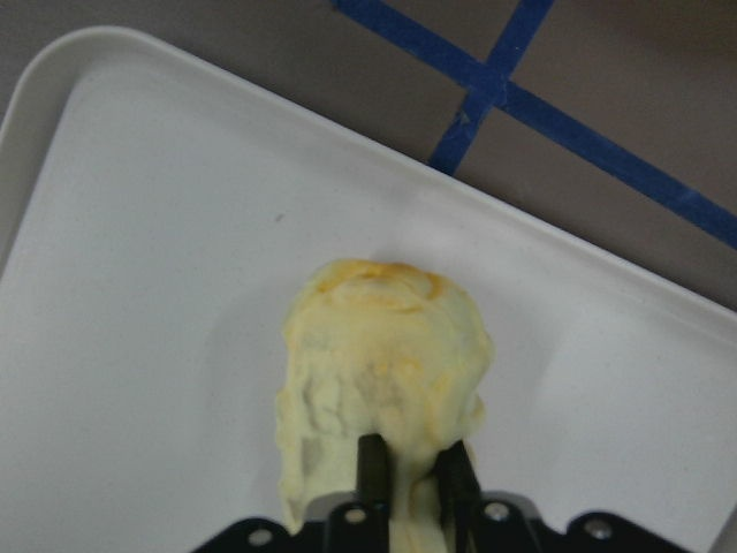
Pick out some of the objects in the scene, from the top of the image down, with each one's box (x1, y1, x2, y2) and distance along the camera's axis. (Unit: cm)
1. blue tape: [428, 0, 554, 174], 18.2 cm
2. white tray: [0, 28, 737, 553], 18.7 cm
3. blue tape: [499, 82, 737, 249], 18.3 cm

